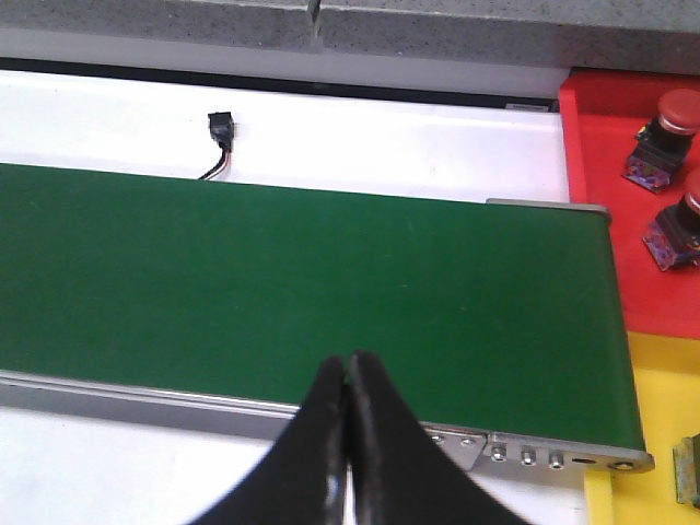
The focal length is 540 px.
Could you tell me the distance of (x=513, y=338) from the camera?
11.77 inches

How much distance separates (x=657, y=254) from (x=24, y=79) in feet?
1.978

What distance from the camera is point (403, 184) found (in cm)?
45.3

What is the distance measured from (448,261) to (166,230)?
0.593ft

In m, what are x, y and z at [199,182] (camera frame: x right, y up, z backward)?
(-0.101, 0.047, -0.370)

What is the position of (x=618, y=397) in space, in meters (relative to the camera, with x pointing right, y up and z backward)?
(0.139, -0.076, -0.279)

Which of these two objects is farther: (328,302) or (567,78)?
(567,78)

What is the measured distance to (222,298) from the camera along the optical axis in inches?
12.60

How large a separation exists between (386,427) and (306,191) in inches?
11.38

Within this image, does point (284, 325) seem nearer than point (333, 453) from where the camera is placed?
No

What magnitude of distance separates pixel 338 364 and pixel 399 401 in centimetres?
1.9

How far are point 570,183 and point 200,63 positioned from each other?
13.94 inches

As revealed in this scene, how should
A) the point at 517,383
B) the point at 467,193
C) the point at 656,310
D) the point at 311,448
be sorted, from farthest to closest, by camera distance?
1. the point at 467,193
2. the point at 656,310
3. the point at 517,383
4. the point at 311,448

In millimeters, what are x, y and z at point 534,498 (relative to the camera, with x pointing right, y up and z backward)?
(109, -144, -316)

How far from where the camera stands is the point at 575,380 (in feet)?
0.933

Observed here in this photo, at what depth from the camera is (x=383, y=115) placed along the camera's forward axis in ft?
1.649

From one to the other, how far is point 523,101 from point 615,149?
9.2 cm

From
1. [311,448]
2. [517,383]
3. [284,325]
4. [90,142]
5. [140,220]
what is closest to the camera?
[311,448]

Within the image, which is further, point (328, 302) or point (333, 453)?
point (328, 302)

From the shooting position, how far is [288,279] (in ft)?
1.068

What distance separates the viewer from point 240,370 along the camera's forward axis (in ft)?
0.967

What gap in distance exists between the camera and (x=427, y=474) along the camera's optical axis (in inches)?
2.76

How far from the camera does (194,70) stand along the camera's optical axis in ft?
1.749
